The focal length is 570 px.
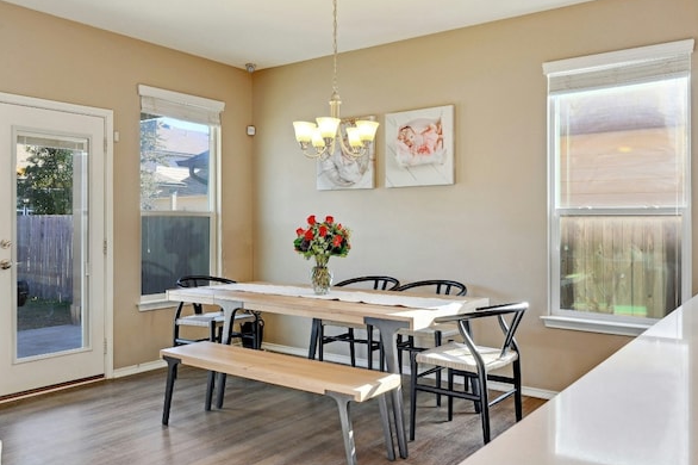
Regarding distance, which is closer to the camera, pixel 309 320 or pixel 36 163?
pixel 36 163

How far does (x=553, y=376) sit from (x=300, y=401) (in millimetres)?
1759

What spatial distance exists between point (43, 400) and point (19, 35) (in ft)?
8.35

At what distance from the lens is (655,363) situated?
1265mm

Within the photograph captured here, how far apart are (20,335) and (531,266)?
11.9 feet

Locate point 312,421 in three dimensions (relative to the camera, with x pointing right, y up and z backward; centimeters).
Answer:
(-23, -117, -353)

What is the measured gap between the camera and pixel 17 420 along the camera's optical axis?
11.5ft

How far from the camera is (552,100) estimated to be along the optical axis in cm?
398

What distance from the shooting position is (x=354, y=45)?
4825 mm

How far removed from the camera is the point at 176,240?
16.6 ft

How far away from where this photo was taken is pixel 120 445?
3115 millimetres

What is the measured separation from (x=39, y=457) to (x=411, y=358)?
2.06 meters

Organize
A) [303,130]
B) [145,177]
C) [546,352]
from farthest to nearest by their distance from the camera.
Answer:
[145,177], [546,352], [303,130]

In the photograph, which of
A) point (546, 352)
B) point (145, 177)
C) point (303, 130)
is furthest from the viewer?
point (145, 177)

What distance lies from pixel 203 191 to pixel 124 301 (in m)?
1.26

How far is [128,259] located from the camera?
4633mm

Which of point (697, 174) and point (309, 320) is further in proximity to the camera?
point (309, 320)

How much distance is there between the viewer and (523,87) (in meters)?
4.09

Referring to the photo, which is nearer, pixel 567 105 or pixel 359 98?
pixel 567 105

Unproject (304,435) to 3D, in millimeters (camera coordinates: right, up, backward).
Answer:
(-258, -1172, -3296)

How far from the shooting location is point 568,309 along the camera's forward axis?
3978 mm

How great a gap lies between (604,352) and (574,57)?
198 cm

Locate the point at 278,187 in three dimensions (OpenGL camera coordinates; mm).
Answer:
(-690, 435, -5521)
